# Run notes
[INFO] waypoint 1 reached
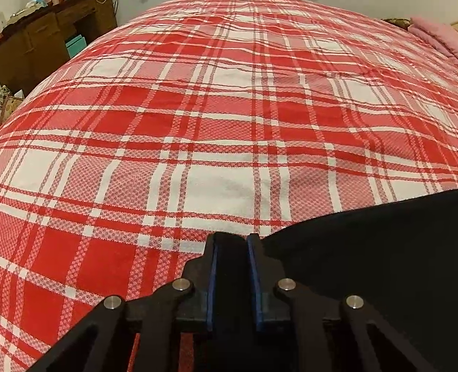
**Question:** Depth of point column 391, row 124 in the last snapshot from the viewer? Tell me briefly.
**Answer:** About 0.189 meters from the camera.

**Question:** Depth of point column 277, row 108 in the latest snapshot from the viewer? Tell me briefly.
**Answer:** 0.191 meters or so.

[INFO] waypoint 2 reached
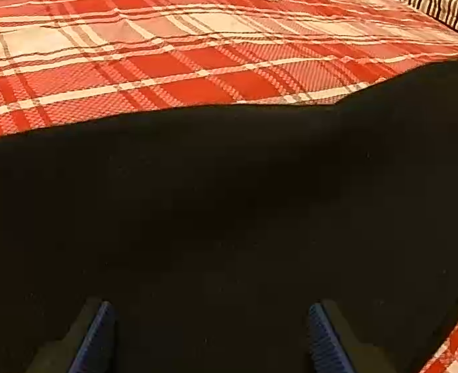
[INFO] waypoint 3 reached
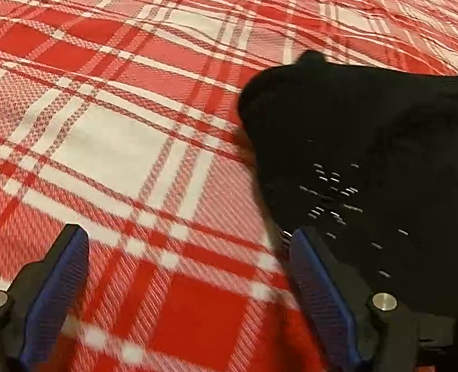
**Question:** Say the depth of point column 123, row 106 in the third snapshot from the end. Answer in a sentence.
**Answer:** I'd estimate 0.181 meters.

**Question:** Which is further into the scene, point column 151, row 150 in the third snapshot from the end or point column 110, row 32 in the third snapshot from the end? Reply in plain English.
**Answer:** point column 110, row 32 in the third snapshot from the end

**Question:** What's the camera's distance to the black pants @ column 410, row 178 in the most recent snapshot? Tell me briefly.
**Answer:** Estimated at 0.151 meters.

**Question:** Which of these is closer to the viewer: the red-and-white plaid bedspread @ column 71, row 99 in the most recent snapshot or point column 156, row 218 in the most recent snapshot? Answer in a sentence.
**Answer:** Point column 156, row 218 in the most recent snapshot is nearer.

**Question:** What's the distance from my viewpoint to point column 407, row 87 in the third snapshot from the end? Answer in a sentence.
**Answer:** Its depth is about 0.255 meters.

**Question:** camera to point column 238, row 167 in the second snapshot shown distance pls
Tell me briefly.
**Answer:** 0.163 meters.

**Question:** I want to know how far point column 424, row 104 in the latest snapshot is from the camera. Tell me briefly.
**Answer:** About 0.170 meters from the camera.

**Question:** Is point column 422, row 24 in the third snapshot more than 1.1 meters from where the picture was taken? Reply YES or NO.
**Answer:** NO

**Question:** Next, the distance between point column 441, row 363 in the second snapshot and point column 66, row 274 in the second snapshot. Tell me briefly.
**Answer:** Looks like 0.155 meters.

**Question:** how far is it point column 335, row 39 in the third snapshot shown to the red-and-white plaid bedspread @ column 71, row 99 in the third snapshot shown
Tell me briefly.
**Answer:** Around 0.249 meters.

